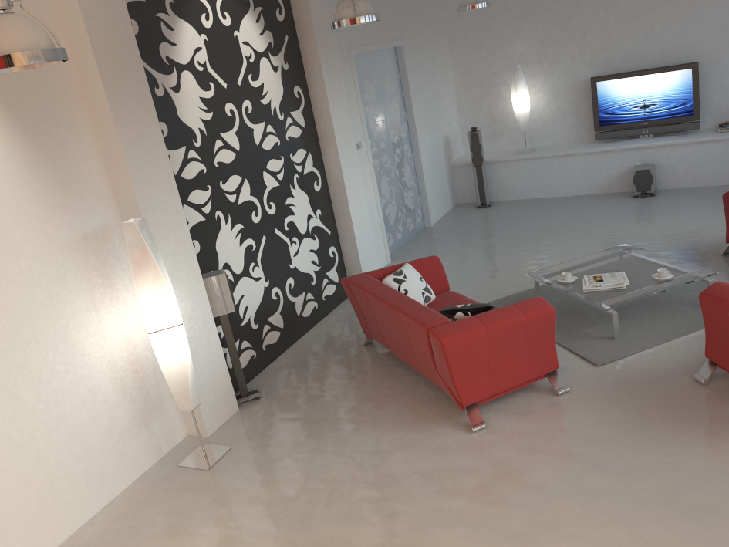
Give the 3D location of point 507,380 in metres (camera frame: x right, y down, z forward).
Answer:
(1.00, 0.74, 4.73)

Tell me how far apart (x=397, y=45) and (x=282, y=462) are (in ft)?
19.5

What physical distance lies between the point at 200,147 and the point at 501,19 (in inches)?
244

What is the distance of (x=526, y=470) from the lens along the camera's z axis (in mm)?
4086

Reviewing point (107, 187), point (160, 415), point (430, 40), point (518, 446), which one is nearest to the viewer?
point (518, 446)

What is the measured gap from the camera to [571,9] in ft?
31.2

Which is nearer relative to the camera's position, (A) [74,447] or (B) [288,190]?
(A) [74,447]

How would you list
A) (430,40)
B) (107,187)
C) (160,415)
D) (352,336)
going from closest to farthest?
(107,187) → (160,415) → (352,336) → (430,40)

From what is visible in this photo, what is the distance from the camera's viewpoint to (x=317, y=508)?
4.12 m

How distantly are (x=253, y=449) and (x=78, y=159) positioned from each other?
230 cm

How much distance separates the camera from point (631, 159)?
9.31 m

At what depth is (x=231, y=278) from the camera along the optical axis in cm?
579

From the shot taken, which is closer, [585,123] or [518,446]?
[518,446]

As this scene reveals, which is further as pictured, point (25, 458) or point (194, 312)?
point (194, 312)

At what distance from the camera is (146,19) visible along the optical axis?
5.00m

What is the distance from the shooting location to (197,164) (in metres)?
5.44

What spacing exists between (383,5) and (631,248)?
14.1ft

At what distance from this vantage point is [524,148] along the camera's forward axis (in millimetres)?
10446

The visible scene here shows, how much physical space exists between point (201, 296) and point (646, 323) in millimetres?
3568

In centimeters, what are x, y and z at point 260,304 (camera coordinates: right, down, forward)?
(-93, 28, 613)

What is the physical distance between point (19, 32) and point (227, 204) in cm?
320

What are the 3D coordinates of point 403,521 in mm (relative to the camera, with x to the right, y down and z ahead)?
(219, 1403, 3860)

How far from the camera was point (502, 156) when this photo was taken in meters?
10.2
